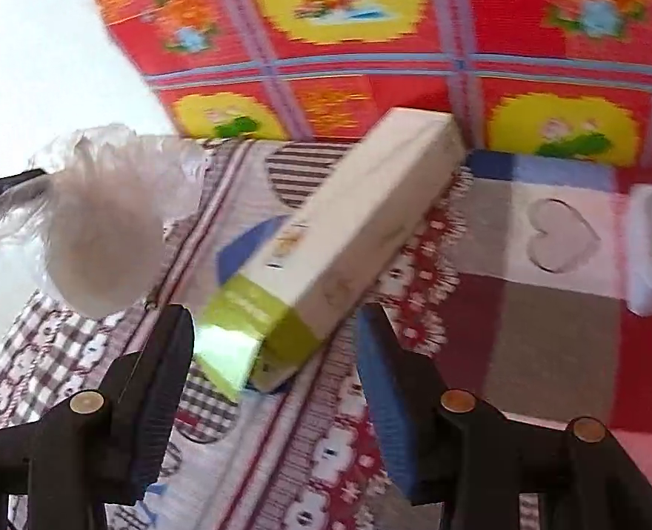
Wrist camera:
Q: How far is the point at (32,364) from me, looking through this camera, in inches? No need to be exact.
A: Maybe 13 in.
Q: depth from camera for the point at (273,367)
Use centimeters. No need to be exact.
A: 25 cm, roughly.
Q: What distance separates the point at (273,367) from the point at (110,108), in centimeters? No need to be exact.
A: Straight line: 37 cm.
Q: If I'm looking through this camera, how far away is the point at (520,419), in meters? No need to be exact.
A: Roughly 0.21 m from the viewpoint.
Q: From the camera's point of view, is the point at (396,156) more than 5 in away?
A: yes
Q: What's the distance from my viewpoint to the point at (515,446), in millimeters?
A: About 72 mm from the camera.
